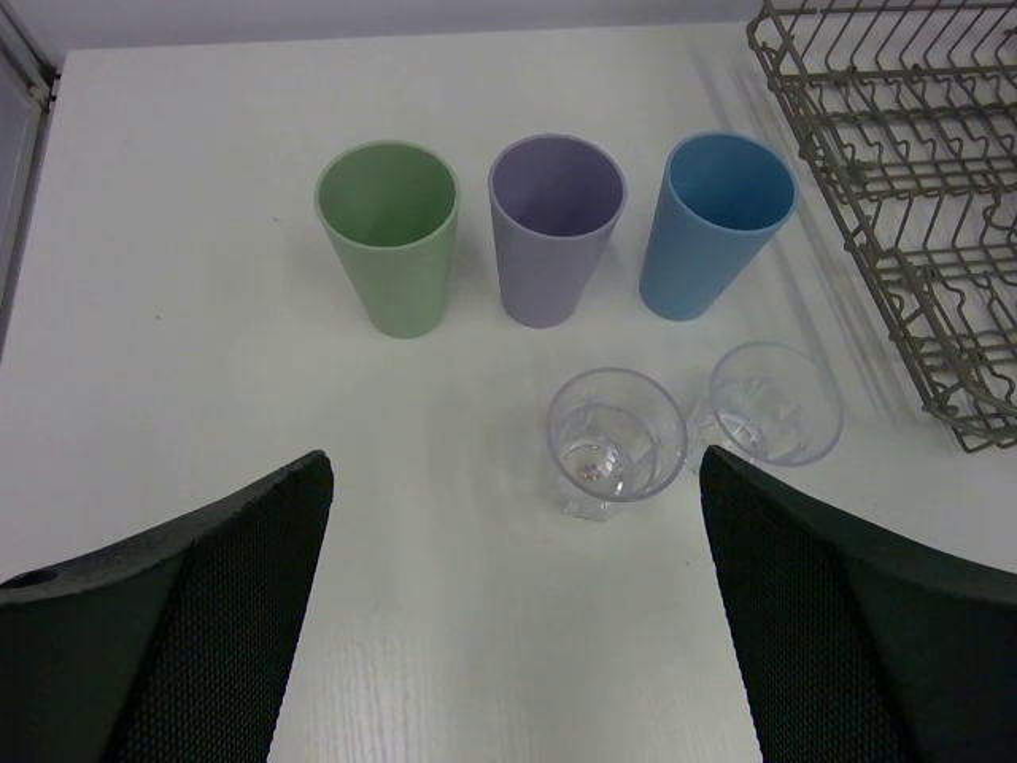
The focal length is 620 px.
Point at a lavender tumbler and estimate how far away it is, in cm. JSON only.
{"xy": [556, 186], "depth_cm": 43.7}
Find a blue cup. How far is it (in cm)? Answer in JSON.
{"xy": [728, 191], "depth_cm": 44.9}
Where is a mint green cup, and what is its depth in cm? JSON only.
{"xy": [386, 194], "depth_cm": 42.5}
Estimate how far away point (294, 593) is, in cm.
12.4
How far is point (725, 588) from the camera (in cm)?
13.1
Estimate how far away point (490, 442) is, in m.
0.447
